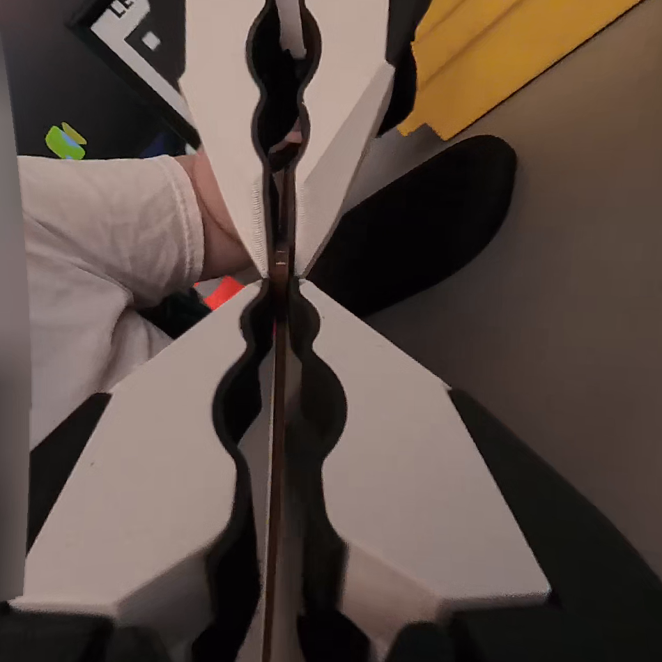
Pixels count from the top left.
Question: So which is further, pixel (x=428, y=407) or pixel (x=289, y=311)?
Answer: pixel (x=289, y=311)

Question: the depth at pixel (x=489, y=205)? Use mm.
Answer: 321

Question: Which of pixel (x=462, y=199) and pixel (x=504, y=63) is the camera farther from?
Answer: pixel (x=504, y=63)

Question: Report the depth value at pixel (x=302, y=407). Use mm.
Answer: 111

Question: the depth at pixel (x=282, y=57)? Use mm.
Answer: 198

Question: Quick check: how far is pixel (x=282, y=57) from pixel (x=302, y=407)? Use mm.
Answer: 142

